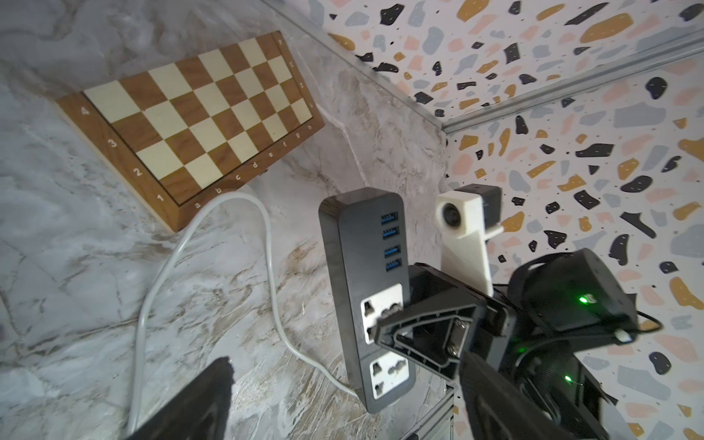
What do the fingertips have to move, sideways, up/down and forward/back, to reach the wooden chessboard at x=191, y=125?
(A) left by 15.8cm; down by 6.2cm; forward by 20.4cm
(B) right by 15.8cm; down by 6.2cm; forward by 20.4cm
(C) right by 15.8cm; up by 6.2cm; forward by 20.4cm
(D) left by 15.8cm; up by 6.2cm; forward by 20.4cm
=> D
side-to-side offset of the power strip at x=363, y=220 from fingertips
=> Right by 0.9cm
In the direction the gripper is pointing, how far off is the power strip at x=363, y=220?
(A) 7.4cm
(B) 5.2cm
=> A
